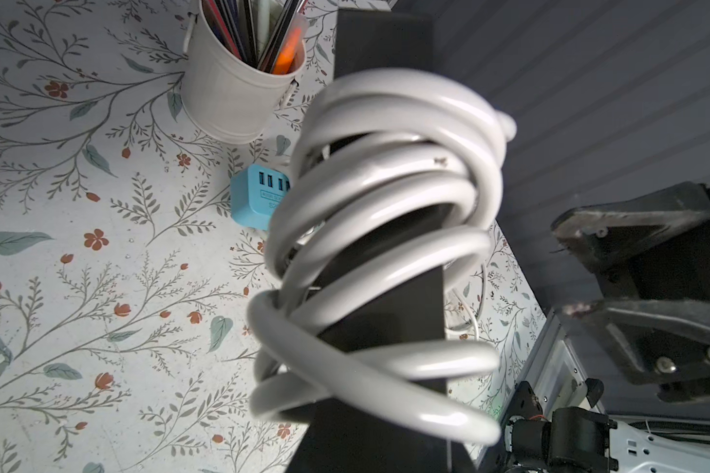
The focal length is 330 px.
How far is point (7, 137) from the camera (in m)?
0.260
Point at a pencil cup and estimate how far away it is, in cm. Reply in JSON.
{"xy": [230, 96], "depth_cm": 31.2}
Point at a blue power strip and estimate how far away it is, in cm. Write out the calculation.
Pixel: (259, 185)
Opposite edges: (239, 223), (268, 168)
Size in the image = sqrt((268 - 239)^2 + (223 - 168)^2) = 62 px
True size: about 5.6 cm
Depth = focal length * true size / size in the image = 330 * 5.6 / 62 = 29.8 cm
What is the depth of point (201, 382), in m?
0.299
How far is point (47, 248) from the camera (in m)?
0.258
